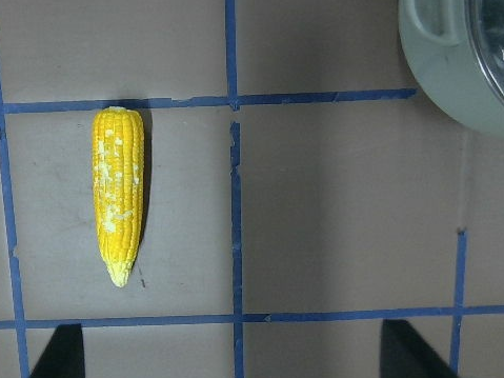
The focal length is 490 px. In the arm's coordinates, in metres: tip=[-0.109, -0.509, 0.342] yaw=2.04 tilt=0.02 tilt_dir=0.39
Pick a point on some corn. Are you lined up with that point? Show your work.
Corn: at (118, 125)
Spot straight below the gripper: (205, 169)
Offset right in the image: about -0.080 m
Offset up in the image: about 0.051 m
Image right, in the arm's axes = (cos(yaw), sin(yaw)) = (cos(2.04), sin(2.04)) = (-0.452, 0.892)
Image up, in the arm's axes = (-sin(yaw), cos(yaw)) = (-0.892, -0.452)
Move = offset right * image right + offset up * image up = -0.080 * (-0.452, 0.892) + 0.051 * (-0.892, -0.452) = (-0.009, -0.094) m
Target = tip + move = (-0.109, -0.509) + (-0.009, -0.094) = (-0.118, -0.603) m
Length of the move = sqrt((-0.009)^2 + (-0.094)^2) = 0.094 m
Lined up (within 0.02 m)? 0.094 >= 0.02, so no
